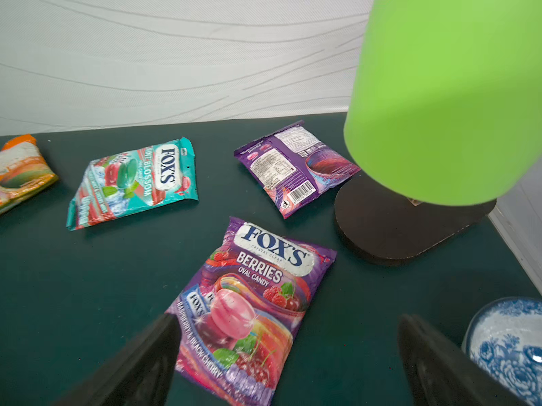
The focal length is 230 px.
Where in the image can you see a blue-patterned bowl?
(533,354)

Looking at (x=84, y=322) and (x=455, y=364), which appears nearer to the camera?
(x=455, y=364)

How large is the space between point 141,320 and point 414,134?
293 mm

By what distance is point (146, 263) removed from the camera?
295mm

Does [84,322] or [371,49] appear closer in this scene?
[371,49]

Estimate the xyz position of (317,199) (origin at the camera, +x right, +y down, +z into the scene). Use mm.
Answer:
(71, -5, 333)

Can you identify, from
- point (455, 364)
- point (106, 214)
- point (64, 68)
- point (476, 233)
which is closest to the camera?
point (455, 364)

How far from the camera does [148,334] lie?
3.58 inches

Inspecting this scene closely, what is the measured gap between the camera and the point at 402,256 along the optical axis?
24.8 centimetres

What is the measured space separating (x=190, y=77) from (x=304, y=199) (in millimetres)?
307

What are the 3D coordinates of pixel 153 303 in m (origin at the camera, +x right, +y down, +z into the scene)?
(-0.129, 0.104, 0.264)

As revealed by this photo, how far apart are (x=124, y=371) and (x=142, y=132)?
0.49 metres

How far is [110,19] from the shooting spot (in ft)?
1.23

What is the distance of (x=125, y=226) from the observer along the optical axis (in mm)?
335

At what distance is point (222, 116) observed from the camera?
47.2cm

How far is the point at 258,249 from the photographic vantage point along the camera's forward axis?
0.856 ft

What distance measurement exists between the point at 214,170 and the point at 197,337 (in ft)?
0.79

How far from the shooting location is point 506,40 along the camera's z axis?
6.5cm
